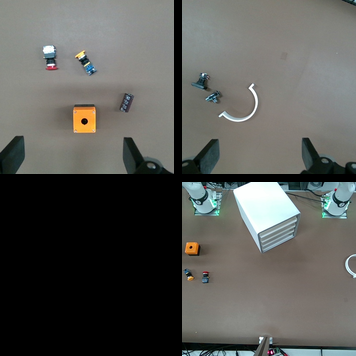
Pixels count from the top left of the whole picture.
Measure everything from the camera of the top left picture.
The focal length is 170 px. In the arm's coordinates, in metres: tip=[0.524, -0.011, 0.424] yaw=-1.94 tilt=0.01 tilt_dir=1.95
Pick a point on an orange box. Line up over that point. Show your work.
Orange box: pixel (84, 119)
Spot straight below the gripper: (82, 82)
Gap right in the image ≈ 0.006 m
Gap up in the image ≈ -0.116 m
Image right, in the arm's axes = (cos(yaw), sin(yaw)) = (cos(-1.94), sin(-1.94)) = (-0.361, -0.933)
Image up, in the arm's axes = (-sin(yaw), cos(yaw)) = (0.933, -0.361)
Move = gap right × image right + gap up × image up = 0.006 × (-0.361, -0.933) + (-0.116) × (0.933, -0.361) = (-0.110, 0.036) m
New position = tip + move = (0.524, -0.011) + (-0.110, 0.036) = (0.414, 0.025) m
Distance to move = √((-0.110)² + 0.036²) = 0.116 m
Lined up before the move (within 0.02 m)? 0.116 ≥ 0.02, so no
